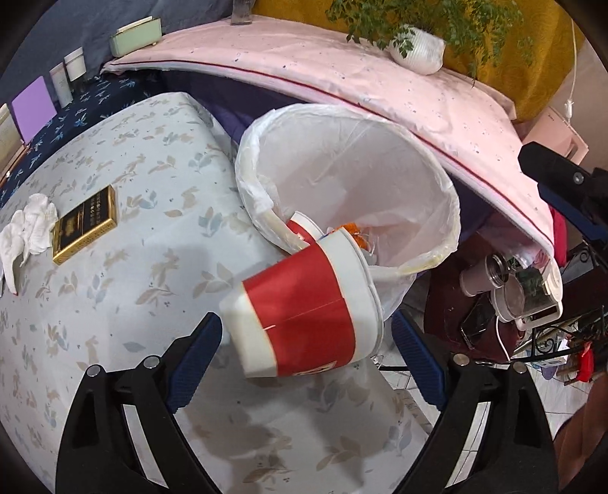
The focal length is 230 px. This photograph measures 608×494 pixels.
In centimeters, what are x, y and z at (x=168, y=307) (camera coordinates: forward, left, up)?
(14.9, 10.2, -4.6)

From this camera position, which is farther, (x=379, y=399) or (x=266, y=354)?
(x=379, y=399)

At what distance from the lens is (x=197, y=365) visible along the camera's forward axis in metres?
0.080

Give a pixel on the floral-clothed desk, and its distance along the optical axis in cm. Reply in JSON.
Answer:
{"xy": [125, 304], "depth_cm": 14.3}

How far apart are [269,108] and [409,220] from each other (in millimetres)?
439

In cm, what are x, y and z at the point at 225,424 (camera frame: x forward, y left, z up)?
(11.6, 5.3, -11.9)

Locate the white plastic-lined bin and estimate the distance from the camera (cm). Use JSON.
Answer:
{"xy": [436, 182], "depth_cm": 25.8}

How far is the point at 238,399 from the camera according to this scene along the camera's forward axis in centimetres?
12.7

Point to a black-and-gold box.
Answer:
[86,224]

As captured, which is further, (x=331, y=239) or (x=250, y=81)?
(x=250, y=81)

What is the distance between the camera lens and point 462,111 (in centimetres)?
37.5

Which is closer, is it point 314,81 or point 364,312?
point 364,312

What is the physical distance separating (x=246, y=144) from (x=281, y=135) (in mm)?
73

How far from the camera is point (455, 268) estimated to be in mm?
540

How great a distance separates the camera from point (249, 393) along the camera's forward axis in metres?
0.130

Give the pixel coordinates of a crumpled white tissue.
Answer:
(28, 231)

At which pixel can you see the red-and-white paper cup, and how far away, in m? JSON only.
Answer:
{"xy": [304, 310], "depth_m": 0.107}

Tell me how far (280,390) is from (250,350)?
0.174 ft

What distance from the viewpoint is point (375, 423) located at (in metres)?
0.127

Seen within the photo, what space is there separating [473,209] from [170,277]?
590mm

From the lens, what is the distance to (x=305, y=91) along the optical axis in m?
0.302

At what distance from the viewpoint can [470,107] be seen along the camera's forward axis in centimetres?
41.9
